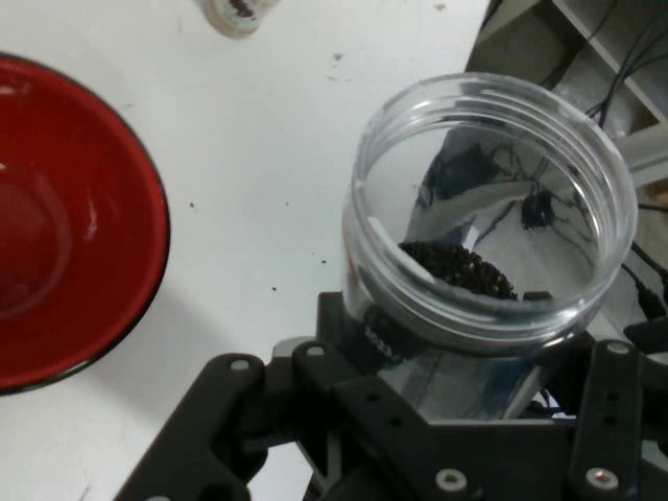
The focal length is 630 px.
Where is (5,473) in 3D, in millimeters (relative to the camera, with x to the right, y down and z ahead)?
(-161, 109, 310)

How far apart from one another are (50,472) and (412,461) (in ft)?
0.927

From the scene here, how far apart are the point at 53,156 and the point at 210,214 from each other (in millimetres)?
99

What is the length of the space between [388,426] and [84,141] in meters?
0.264

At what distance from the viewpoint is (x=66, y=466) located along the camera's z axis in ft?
1.066

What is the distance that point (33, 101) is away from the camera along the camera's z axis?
305 millimetres

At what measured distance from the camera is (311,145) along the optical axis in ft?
1.464

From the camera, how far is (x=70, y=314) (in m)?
0.312

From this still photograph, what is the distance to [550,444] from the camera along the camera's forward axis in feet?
0.367

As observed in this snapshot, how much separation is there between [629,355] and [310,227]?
306 mm

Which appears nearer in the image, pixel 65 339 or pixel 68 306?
pixel 65 339

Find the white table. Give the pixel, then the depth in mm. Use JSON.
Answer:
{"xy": [261, 156], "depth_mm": 422}

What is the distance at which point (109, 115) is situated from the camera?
0.311 meters

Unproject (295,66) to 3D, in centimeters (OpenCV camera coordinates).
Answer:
(-2.8, -13.2, 45.4)

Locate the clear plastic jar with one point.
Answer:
[491,209]

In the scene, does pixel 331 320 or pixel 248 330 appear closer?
pixel 331 320

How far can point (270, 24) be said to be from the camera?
17.69 inches

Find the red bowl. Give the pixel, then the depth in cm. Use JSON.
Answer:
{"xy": [62, 219], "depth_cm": 33.4}

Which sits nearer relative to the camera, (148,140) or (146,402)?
(146,402)

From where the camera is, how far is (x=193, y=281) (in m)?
0.380
